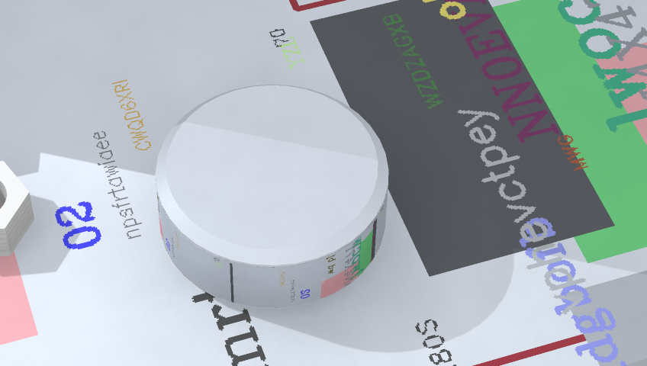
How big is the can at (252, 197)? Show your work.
Actual size ~ 8.3 cm
Opposite edges: (157, 197), (387, 197)
Size in pixels = 387 - 157 = 230 px
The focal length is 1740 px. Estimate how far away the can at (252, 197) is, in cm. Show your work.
Depth = focal length * actual size / size in pixels = 1740 * 8.3 / 230 = 62.8 cm
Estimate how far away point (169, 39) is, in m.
0.717
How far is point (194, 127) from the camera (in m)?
0.641
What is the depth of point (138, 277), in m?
0.642
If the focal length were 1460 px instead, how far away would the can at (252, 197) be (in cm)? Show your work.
Depth = focal length * actual size / size in pixels = 1460 * 8.3 / 230 = 52.7 cm
